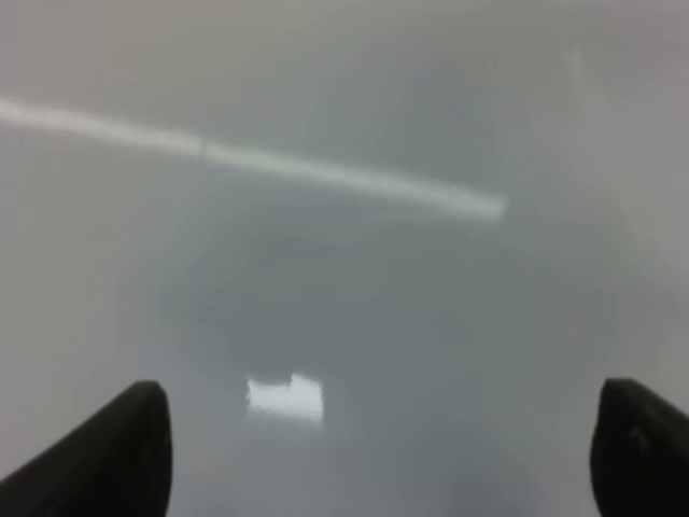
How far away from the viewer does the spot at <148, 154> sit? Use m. 0.265 metres
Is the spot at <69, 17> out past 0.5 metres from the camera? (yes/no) no
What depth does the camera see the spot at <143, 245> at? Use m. 0.260 metres
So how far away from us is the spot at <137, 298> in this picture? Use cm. 25.7 centimetres
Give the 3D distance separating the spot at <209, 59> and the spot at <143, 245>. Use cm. 8.1 centimetres
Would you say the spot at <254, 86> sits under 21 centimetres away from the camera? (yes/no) no
